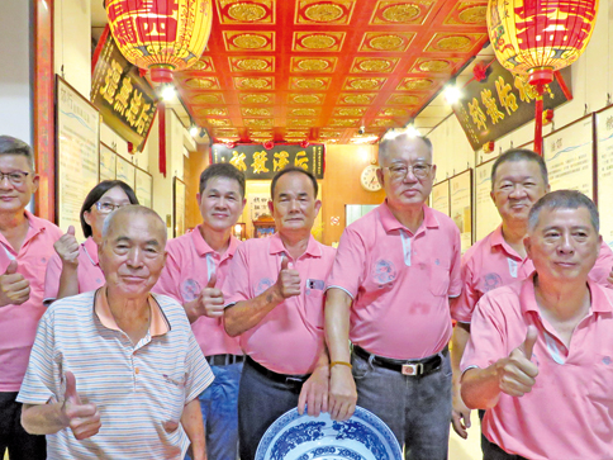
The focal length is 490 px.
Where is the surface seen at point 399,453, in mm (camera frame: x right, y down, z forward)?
(245, 592, 1267)

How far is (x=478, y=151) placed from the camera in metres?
6.62

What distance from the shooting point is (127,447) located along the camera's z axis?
122 cm

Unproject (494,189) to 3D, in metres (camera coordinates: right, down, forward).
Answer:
(0.78, -0.16, 2.12)

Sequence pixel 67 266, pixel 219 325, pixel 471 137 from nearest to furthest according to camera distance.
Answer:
pixel 67 266
pixel 219 325
pixel 471 137

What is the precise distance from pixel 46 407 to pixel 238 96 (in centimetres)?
590

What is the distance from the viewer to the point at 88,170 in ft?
13.2

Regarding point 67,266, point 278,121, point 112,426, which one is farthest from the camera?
point 278,121

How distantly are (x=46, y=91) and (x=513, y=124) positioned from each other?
456cm

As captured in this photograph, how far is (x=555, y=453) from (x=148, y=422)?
1.06 metres

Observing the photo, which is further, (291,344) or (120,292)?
(291,344)

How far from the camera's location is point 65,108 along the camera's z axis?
11.3 feet

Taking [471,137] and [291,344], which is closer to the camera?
[291,344]

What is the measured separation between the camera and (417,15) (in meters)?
4.59

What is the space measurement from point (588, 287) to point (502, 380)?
0.44 m

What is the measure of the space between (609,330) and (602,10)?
3910 millimetres

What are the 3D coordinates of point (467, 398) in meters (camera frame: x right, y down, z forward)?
(0.43, 0.45, 1.30)

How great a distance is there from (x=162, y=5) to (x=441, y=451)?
255 centimetres

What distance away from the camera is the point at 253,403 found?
193 centimetres

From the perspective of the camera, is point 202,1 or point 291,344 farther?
point 202,1

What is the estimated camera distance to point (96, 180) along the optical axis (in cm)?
435

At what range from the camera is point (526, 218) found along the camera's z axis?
2035 mm

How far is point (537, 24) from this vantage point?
279 centimetres
